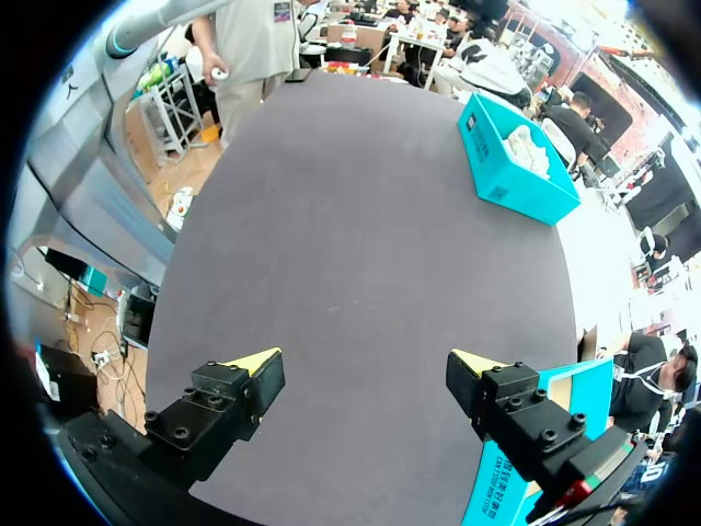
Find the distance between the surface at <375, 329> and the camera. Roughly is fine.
35 cm
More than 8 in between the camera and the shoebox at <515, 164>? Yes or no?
Yes
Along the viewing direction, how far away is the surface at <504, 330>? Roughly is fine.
39 cm
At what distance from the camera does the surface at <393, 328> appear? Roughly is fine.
36 cm
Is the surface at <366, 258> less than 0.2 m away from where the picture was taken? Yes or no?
No
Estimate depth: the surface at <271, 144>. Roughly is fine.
47 cm
